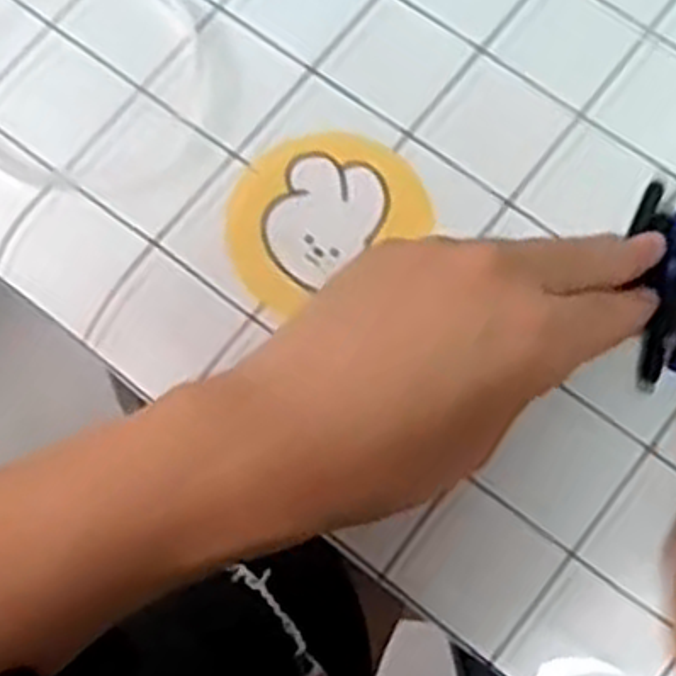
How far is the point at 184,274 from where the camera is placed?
45.5 cm

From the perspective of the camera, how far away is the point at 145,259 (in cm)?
45.8

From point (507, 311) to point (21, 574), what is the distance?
0.161 m

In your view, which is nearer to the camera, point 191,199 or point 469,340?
point 469,340

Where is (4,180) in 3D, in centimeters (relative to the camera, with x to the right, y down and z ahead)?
(-13.1, -6.1, 46.7)

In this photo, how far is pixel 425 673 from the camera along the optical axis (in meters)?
1.085

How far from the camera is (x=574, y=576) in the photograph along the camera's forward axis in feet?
1.386

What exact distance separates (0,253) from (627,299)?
235 millimetres

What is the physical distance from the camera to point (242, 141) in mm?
476

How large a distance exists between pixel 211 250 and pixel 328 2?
0.122 meters

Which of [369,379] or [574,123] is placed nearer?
[369,379]

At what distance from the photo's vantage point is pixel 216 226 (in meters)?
0.463

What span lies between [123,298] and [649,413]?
0.200 m

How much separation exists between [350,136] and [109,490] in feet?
0.646

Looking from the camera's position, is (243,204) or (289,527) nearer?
(289,527)

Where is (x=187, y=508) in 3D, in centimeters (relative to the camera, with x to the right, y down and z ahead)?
(-4.4, 5.0, 34.3)

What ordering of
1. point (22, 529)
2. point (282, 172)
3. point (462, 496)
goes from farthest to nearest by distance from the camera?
point (282, 172) > point (462, 496) > point (22, 529)

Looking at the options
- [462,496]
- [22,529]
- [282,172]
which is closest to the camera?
[22,529]

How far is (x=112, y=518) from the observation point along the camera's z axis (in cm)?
34.1

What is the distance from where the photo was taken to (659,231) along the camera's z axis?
46.2 centimetres

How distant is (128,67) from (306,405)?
0.202 metres

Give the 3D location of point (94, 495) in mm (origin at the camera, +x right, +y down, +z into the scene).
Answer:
(-71, 46, 342)

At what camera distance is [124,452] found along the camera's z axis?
0.347 metres
